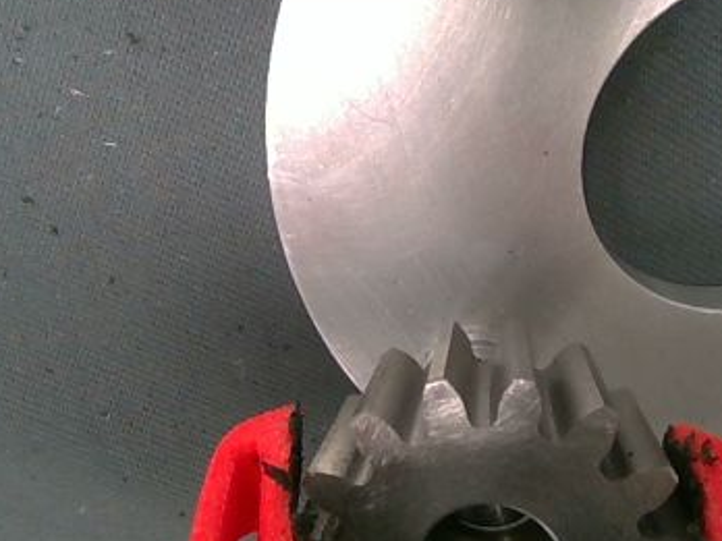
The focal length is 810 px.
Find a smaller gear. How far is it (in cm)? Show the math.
Location: (496, 525)
Endpoints: (314, 529), (685, 529)
Size in the image = 685 − 314 = 371 px
Actual size ≈ 3.7 cm
Depth = focal length × actual size ÷ size in the image = 810 × 3.7 ÷ 371 = 8.1 cm
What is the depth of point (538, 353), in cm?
12.7
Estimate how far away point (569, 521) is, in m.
0.079
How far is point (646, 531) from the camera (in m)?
0.080
